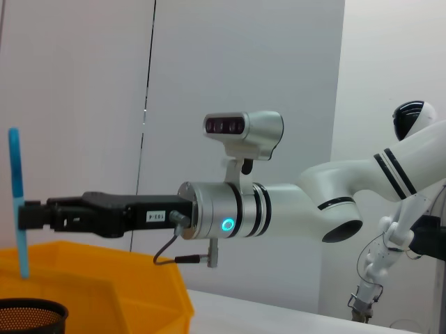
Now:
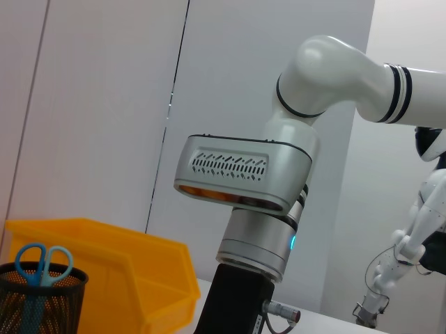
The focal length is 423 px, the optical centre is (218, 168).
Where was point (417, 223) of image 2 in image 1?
[403, 208]
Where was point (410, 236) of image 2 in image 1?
[397, 223]
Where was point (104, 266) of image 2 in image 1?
[87, 295]
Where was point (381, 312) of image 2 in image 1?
[375, 301]
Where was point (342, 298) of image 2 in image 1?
[336, 290]
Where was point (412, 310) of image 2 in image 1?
[406, 295]
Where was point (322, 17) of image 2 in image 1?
[293, 9]
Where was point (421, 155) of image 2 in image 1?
[400, 140]
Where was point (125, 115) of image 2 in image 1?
[98, 126]
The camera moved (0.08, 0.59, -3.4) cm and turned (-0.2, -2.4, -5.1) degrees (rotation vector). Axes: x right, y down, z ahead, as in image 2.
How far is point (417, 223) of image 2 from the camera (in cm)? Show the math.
Same point in image 1: (403, 208)
Lens distortion: small
With the camera's turn undone = (403, 208) rotated by (0.2, 2.4, 5.1) degrees = (420, 225)
Disparity in x = 420 - 417 = 3 px, too small to triangulate
Depth ≈ 181.4 cm
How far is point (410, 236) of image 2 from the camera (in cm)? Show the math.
Same point in image 1: (397, 223)
Lens distortion: small
With the camera's turn undone = (397, 223) rotated by (0.2, 2.4, 5.1) degrees = (412, 239)
Disparity in y = 239 - 236 = 3 px, too small to triangulate
Depth ≈ 184.7 cm
